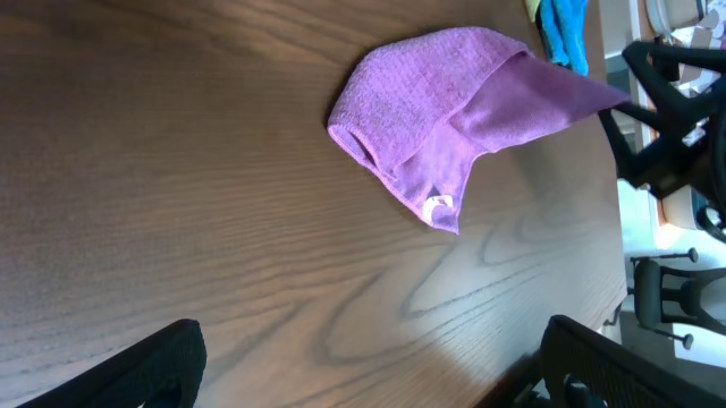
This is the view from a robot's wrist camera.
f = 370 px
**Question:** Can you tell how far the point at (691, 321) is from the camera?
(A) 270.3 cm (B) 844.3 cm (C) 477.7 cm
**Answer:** A

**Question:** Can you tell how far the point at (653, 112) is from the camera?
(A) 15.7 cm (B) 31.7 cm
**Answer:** B

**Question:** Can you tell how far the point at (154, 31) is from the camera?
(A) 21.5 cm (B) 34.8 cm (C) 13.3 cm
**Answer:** A

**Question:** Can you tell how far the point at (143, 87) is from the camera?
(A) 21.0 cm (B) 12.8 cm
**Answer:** A

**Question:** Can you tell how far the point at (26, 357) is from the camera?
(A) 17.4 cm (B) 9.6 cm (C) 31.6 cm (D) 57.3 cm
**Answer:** A

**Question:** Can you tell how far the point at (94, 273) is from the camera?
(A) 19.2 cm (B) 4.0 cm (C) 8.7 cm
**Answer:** A

